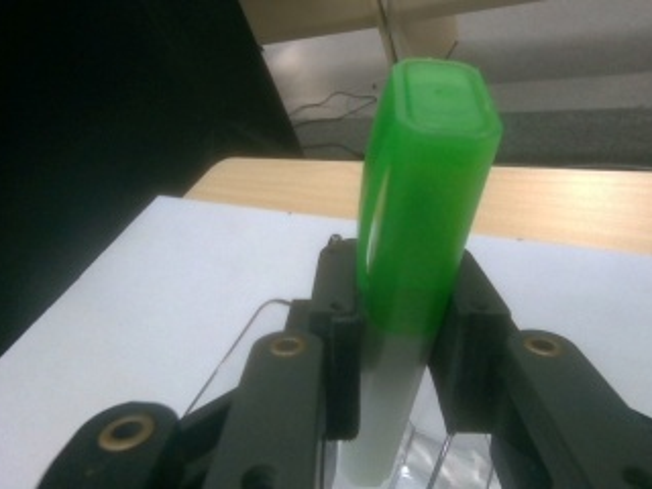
What is the depth value of pixel 194,86, in mm? Leave out the unit. Answer: 1095
Estimate the distance that separates the green cap at 426,192 and pixel 192,335. Give it in mm. Leave out the unit. Answer: 304
In the actual world, pixel 467,178 is how far from pixel 335,227, in mm? Leave out the unit. Answer: 301
Does pixel 192,335 or the green cap at 426,192 sit farther from the camera? Answer: pixel 192,335
